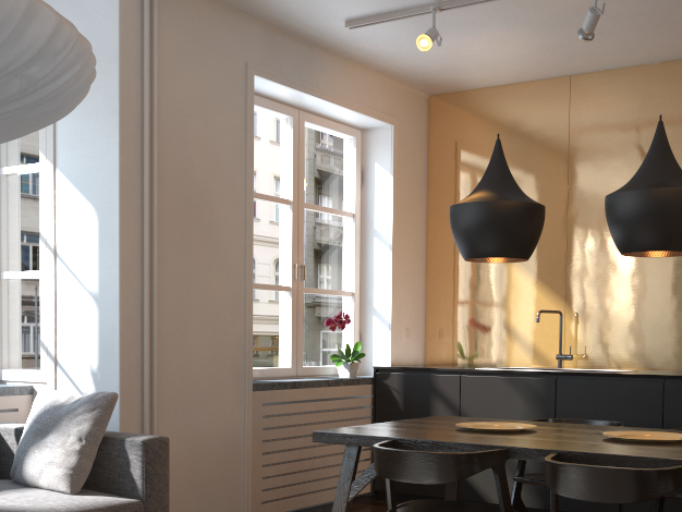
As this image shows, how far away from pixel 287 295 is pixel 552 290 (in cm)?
1041

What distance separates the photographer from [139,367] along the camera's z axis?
183 inches

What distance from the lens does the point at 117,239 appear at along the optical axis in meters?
4.59

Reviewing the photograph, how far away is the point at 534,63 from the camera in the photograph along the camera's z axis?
20.2ft

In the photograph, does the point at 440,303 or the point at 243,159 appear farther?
the point at 440,303

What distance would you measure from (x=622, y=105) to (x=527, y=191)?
0.80 metres

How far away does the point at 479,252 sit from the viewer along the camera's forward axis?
4056mm

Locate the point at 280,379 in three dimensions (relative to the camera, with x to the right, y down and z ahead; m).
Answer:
(-0.37, 0.75, 5.79)

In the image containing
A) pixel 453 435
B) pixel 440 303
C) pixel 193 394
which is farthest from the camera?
pixel 440 303

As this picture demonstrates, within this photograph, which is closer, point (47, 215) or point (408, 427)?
point (408, 427)

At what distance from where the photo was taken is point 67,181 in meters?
4.82

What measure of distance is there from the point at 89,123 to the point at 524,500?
3184mm

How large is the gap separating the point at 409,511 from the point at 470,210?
1.27 metres

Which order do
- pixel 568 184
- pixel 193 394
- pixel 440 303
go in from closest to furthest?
1. pixel 193 394
2. pixel 568 184
3. pixel 440 303

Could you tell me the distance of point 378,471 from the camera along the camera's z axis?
3464 millimetres

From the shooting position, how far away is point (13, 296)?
100.0 ft

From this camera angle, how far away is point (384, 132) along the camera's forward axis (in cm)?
663

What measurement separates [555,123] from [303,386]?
7.95 ft

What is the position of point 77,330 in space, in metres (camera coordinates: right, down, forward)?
(-1.27, 0.36, 4.72)

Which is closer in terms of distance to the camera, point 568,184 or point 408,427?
point 408,427

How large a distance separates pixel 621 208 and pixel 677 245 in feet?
0.82

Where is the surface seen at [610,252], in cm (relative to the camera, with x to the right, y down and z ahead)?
(172, -2, 614)

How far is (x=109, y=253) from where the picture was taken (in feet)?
15.2
